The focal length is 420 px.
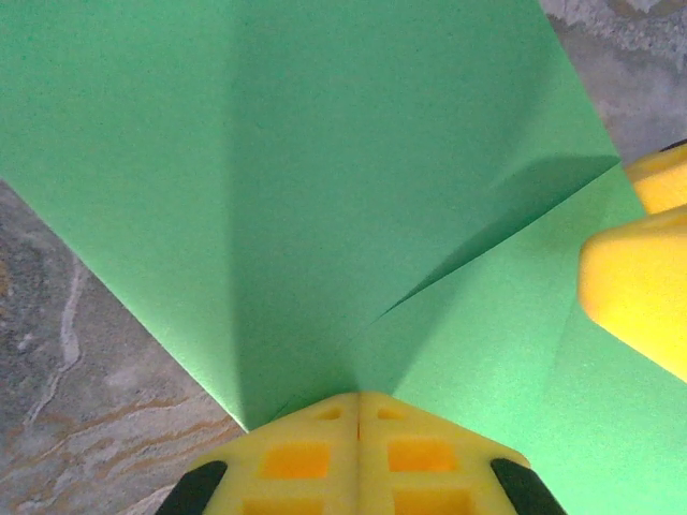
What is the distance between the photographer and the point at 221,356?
0.077 metres

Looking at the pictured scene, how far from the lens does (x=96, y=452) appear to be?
2.83 inches

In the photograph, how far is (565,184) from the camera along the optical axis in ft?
0.308

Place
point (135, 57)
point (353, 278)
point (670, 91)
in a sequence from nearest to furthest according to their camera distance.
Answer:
point (135, 57), point (353, 278), point (670, 91)

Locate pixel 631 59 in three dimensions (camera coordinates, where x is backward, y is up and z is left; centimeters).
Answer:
(-11.0, 5.2, -7.5)

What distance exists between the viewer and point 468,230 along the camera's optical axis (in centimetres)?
9.0

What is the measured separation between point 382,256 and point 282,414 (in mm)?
37

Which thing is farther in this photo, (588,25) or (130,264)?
(588,25)

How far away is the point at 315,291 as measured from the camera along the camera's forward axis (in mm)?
81

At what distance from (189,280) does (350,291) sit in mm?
30

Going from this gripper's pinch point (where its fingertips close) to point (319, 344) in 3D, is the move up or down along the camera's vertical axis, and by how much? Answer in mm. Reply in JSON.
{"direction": "up", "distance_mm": 18}

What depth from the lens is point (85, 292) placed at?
0.217 ft

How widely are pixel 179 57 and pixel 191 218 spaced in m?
0.025

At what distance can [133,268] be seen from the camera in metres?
0.068

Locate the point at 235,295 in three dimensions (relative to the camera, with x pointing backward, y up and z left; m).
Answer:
(-0.075, -0.007, 0.020)

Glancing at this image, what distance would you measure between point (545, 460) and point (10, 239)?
0.401ft

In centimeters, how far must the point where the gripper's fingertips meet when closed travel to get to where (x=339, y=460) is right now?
2.9

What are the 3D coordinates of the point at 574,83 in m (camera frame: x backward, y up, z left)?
(-0.092, 0.039, -0.050)

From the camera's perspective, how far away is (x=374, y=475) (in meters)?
0.060

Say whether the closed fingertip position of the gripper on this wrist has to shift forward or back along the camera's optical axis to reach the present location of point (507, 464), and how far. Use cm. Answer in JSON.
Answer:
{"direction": "back", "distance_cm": 3.1}

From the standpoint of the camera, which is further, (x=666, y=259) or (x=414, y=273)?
(x=414, y=273)

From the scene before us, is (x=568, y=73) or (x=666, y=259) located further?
(x=568, y=73)

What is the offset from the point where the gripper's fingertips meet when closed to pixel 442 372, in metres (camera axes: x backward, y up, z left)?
(0.000, 0.010, -0.020)

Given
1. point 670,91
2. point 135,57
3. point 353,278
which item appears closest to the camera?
point 135,57

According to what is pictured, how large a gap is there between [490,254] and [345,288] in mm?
33

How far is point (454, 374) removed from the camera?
0.094m

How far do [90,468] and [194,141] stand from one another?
0.059 m
